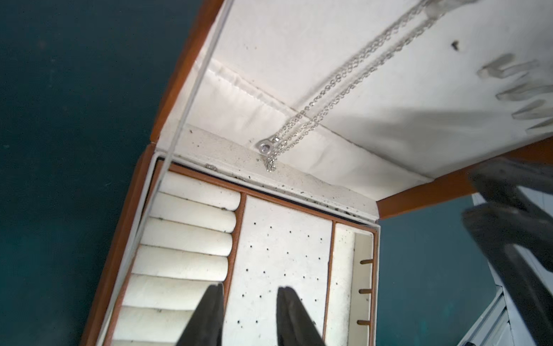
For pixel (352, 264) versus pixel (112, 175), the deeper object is pixel (352, 264).
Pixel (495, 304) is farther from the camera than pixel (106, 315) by 0.46 m.
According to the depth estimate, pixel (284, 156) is 0.19 m from the camera.
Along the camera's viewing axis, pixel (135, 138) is 0.18 m out.
